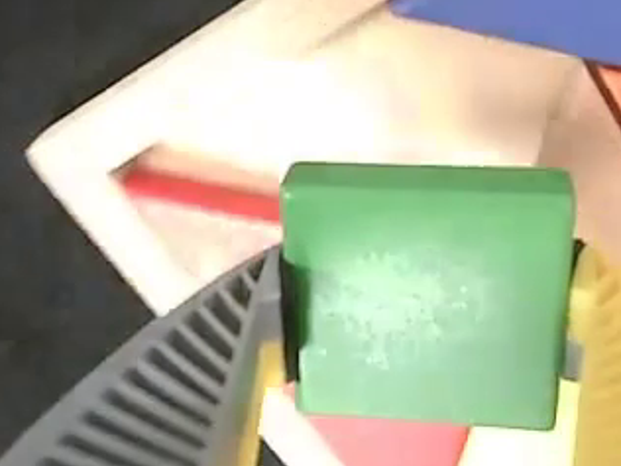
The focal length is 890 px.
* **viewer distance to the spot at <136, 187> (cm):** 15.3
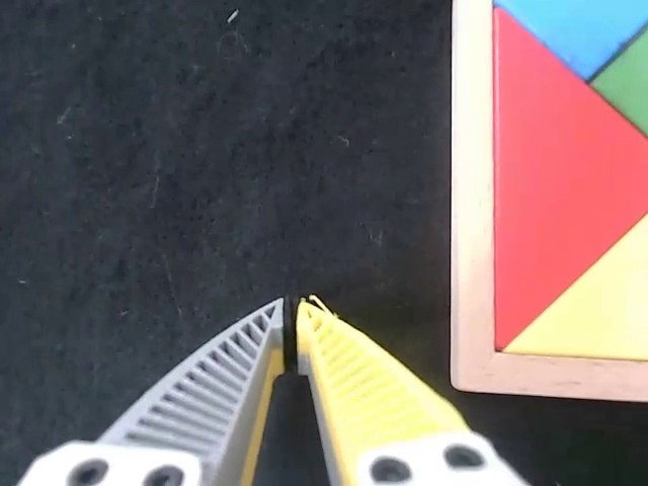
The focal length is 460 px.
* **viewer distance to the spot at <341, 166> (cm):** 13.9
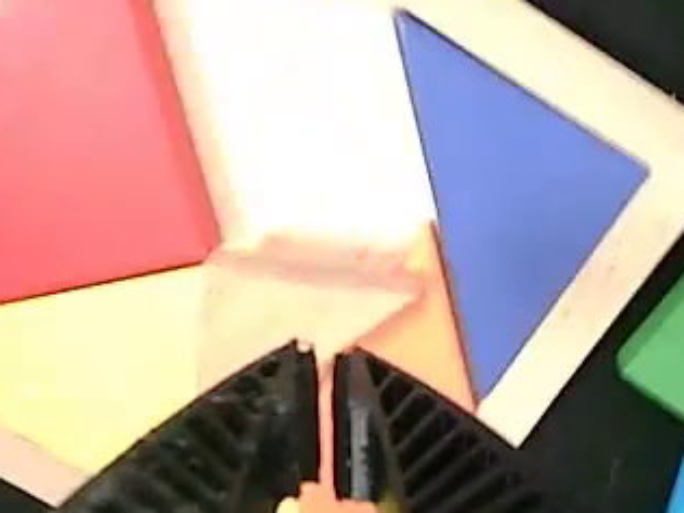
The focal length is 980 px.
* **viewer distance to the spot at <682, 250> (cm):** 16.7
